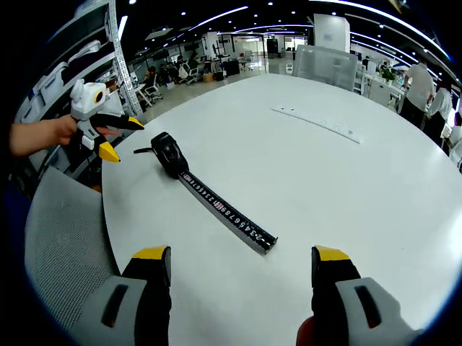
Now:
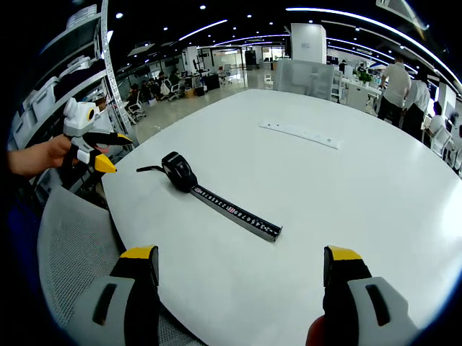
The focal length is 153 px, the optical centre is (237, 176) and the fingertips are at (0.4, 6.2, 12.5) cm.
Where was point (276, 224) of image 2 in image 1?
[269, 233]
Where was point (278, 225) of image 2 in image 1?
[272, 235]
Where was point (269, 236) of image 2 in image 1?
[259, 247]
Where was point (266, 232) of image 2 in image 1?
[256, 241]
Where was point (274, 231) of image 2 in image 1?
[267, 241]
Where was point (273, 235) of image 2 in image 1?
[265, 246]
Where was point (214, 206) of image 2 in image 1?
[201, 198]
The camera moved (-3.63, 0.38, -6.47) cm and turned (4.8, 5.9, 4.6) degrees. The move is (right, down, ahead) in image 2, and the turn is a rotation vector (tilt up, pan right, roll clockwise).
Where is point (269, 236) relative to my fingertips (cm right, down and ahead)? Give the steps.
Match in image 1: (259, 247)
Lens distortion: small
Without the rotation = (259, 247) rotated by (-4.8, -5.9, -4.6) degrees = (250, 261)
Parallax in y = 261 - 236 = 25 px
Pixels from centre = 261 - 176 = 85 px
Depth = (focal length × move down - pixels from centre × move ahead) / parallax = (153 × 0.38 - 85 × (-6.47)) / 25 = (58.14 - (-549.95)) / 25 = 608.09 / 25 = 24.3 cm
Right of the camera ≈ 5.5 cm
Down from the camera ≈ 10.2 cm
From the fingertips = (right, down, depth) - fingertips = (5.5, 10.2, 24.3) - (0.4, 6.2, 12.5) = (5.1, 4.0, 11.8) cm
Between the fingers? no
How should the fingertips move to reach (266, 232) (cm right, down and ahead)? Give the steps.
Match in image 1: (256, 241)
Lens distortion: small
Without the rotation = (256, 241) rotated by (-4.8, -5.9, -4.6) degrees = (246, 255)
Parallax in y = 255 - 232 = 23 px
Pixels from centre = 255 - 176 = 79 px
Depth = (focal length × move down - pixels from centre × move ahead) / parallax = (153 × 0.38 - 79 × (-6.47)) / 23 = (58.14 - (-511.13)) / 23 = 569.27 / 23 = 24.8 cm
Right of the camera ≈ 5.1 cm
Down from the camera ≈ 9.5 cm
From the fingertips = (right, down, depth) - fingertips = (5.1, 9.5, 24.8) - (0.4, 6.2, 12.5) = (4.7, 3.3, 12.3) cm
Between the fingers? no
